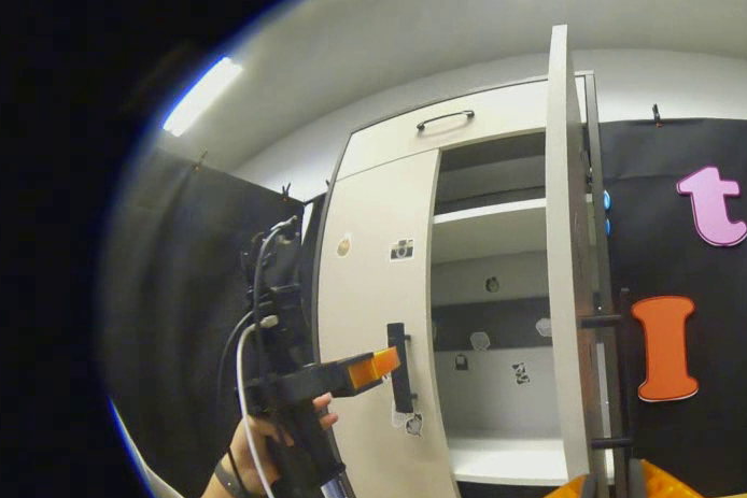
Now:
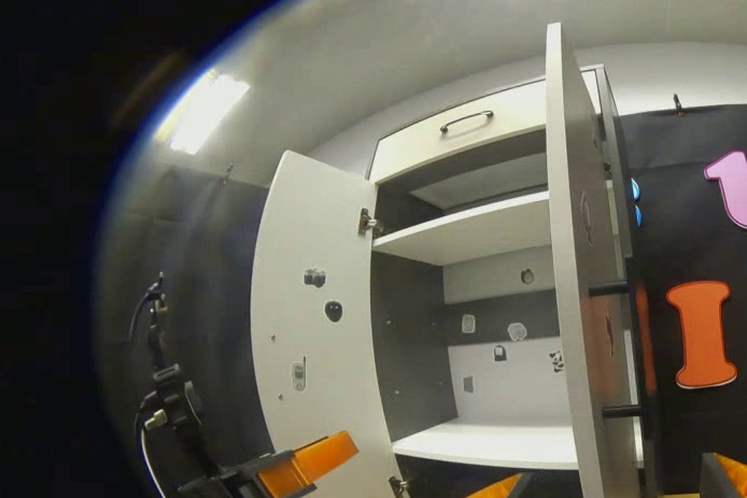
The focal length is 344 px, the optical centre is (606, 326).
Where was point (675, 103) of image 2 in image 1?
[654, 114]
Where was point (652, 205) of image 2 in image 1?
[622, 217]
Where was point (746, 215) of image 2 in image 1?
[714, 231]
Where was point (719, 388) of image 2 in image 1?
[680, 402]
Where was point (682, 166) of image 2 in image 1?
[654, 178]
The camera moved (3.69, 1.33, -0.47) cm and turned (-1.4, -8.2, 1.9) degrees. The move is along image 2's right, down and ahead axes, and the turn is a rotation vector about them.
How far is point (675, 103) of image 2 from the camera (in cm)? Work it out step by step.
In image 1: (654, 114)
Lens distortion: too large to triangulate
Estimated depth ≈ 105.9 cm
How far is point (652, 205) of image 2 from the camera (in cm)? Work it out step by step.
In image 1: (622, 217)
Lens distortion: too large to triangulate
Estimated depth ≈ 101.3 cm
